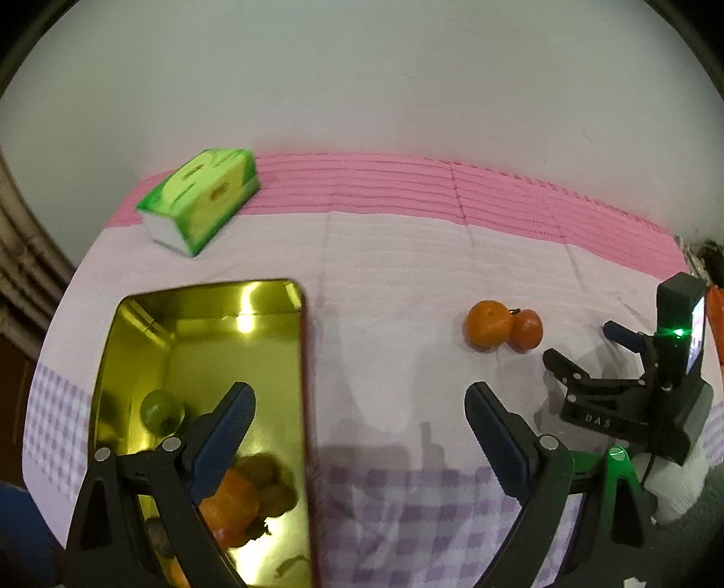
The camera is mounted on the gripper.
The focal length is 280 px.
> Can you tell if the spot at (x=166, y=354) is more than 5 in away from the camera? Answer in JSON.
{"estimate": true}
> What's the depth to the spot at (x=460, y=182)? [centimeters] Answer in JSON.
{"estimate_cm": 34.2}
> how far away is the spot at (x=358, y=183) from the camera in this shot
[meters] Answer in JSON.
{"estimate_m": 0.333}
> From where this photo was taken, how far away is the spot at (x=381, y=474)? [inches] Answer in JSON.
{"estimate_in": 6.5}
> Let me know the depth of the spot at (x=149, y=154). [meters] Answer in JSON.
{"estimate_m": 0.344}
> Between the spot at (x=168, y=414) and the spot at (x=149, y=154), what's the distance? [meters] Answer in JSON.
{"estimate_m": 0.480}
